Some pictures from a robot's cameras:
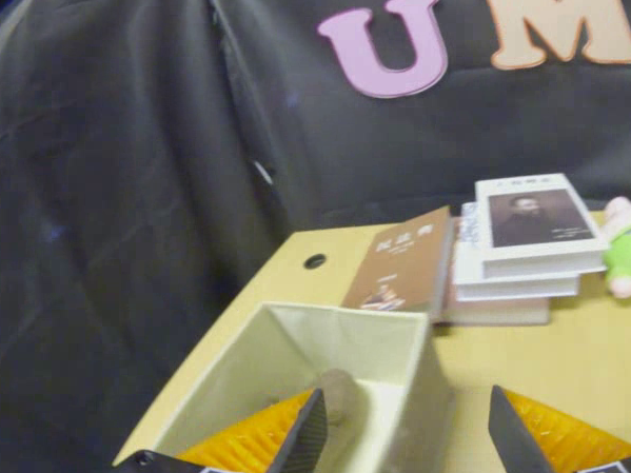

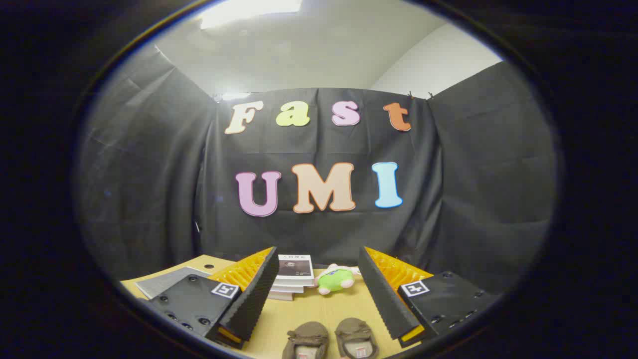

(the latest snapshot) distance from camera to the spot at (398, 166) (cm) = 94.4
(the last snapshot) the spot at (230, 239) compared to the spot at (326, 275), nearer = spot at (326, 275)
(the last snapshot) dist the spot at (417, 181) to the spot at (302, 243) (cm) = 82.4
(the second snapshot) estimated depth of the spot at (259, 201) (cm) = 94.6
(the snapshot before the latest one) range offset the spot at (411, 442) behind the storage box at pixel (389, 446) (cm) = 3.1
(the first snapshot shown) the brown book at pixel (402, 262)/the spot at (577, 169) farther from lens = spot at (577, 169)
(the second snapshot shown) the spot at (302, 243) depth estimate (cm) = 91.4
